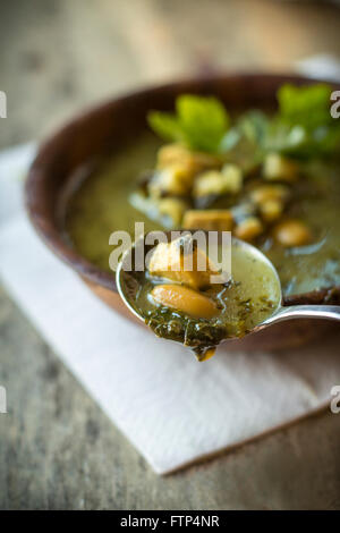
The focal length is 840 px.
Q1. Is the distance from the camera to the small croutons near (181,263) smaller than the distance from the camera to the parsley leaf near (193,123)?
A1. yes

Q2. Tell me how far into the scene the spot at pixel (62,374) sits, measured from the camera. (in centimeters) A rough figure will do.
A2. approximately 40 cm

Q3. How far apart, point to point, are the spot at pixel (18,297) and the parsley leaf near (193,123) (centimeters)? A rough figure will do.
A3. approximately 13 cm

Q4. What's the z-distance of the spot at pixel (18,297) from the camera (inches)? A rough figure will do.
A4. approximately 17 in

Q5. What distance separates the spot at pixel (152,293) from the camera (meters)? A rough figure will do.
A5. approximately 0.33 m

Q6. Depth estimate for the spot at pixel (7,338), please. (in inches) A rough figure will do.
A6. approximately 16 in

